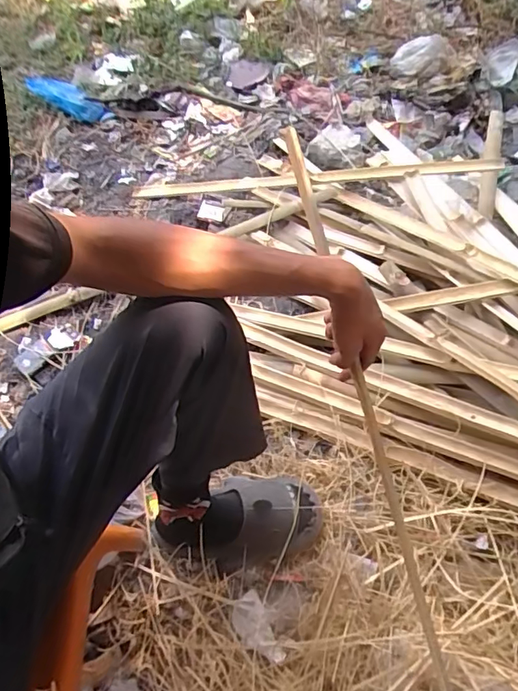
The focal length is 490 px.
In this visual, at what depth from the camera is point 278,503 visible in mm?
823

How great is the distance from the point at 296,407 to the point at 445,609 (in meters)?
0.406

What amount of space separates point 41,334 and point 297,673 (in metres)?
0.777

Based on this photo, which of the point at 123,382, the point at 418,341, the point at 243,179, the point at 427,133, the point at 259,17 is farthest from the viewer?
the point at 259,17

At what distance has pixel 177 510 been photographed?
2.461 ft

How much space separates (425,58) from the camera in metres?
1.450

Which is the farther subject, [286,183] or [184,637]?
[286,183]

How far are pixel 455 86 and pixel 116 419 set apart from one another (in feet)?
4.681

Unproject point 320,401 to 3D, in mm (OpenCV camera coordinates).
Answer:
(117, 106, 944)

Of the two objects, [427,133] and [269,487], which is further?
[427,133]

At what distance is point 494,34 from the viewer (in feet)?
5.265

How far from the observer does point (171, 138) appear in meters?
1.350

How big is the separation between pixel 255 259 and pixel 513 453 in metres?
0.646

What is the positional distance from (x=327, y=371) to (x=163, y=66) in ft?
3.554

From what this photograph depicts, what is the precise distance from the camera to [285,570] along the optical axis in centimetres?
81.0

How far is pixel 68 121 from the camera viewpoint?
1.332 meters

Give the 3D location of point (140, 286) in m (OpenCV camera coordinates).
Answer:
(-0.115, -0.057, 0.480)

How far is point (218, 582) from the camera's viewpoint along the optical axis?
2.644 feet

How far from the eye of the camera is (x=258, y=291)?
20.82 inches

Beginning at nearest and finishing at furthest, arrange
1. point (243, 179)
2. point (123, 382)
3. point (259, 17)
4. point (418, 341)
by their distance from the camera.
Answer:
point (123, 382) < point (418, 341) < point (243, 179) < point (259, 17)

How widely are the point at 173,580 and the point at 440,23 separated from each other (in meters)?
1.771

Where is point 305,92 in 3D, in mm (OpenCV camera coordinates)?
(137, -745, 1455)
